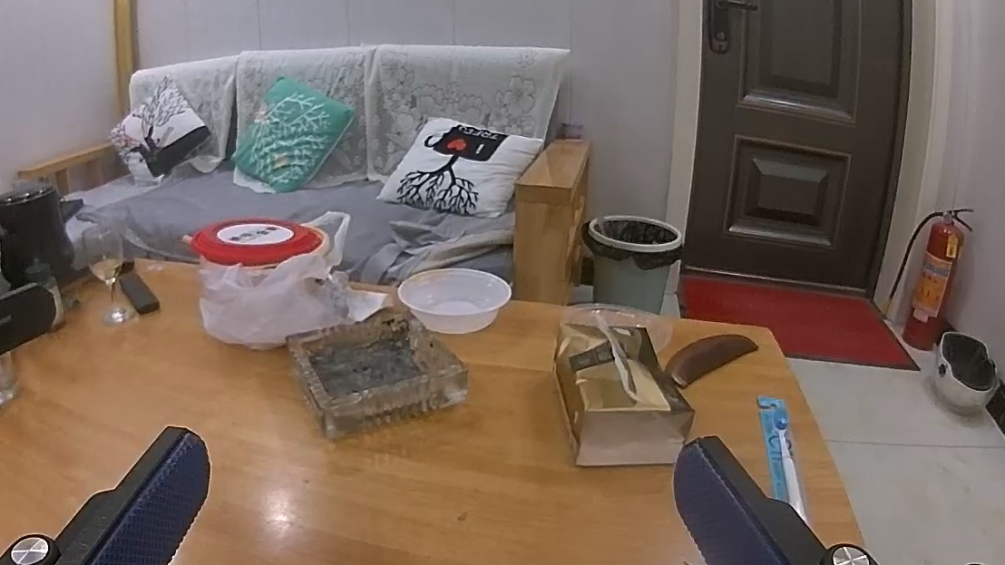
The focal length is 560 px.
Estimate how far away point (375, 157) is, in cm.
187.1
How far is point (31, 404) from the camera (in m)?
0.513
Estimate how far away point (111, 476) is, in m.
0.427
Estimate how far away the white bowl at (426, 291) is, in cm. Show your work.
Physical span ≈ 13.7 cm
Edge pixels: (401, 301), (508, 301)
Span in pixels = 508 − 401 = 107 px
Distance from the camera = focal length × physical span ÷ span in pixels = 560 × 13.7 ÷ 107 = 71.7 cm
